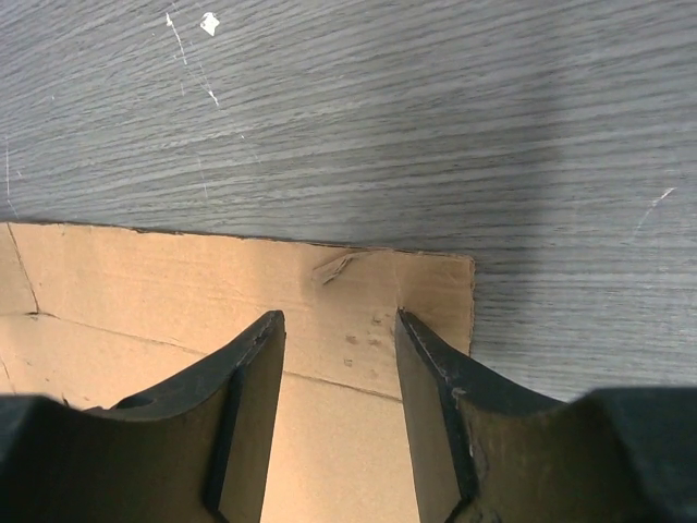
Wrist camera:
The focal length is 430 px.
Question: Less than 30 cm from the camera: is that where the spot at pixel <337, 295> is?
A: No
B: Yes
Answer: B

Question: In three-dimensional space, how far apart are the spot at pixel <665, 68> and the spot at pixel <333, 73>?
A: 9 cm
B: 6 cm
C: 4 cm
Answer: A

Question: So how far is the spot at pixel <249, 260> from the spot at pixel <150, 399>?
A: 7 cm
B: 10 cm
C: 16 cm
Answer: B

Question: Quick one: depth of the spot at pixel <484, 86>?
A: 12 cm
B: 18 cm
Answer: A

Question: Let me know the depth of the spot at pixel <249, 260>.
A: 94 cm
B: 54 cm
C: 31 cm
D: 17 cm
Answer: D

